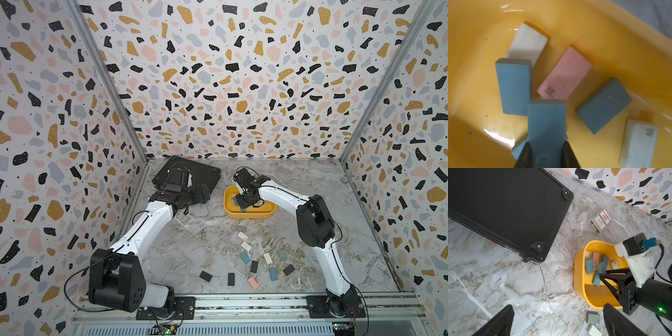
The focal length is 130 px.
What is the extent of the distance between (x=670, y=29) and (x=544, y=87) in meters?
0.125

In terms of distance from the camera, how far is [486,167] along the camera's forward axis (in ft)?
0.394

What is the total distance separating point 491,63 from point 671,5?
169mm

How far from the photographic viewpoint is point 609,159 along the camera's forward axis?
13.5 centimetres

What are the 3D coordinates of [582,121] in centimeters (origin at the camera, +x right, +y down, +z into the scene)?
(2.0, 3.1, 12.5)

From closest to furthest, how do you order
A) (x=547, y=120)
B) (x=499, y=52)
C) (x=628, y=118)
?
(x=547, y=120) < (x=499, y=52) < (x=628, y=118)

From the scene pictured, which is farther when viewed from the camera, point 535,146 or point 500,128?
point 500,128

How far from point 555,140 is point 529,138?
17 mm

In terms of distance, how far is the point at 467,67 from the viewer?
0.332 feet

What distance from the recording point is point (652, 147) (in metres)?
0.127

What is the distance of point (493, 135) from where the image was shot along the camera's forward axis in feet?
0.384

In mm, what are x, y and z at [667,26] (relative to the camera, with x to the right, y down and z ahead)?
(97, -50, 127)

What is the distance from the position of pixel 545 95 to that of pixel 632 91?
0.260 ft

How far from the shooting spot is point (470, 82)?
0.107 meters

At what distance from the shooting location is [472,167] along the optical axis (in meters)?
0.117

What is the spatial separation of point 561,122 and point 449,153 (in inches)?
4.21

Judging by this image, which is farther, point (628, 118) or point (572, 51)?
point (628, 118)

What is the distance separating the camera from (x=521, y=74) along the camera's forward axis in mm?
89

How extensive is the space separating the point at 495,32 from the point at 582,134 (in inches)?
4.52

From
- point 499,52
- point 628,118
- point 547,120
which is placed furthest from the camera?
point 628,118

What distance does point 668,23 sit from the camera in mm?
127

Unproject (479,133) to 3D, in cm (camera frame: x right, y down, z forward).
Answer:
(-7.3, 4.2, 11.5)
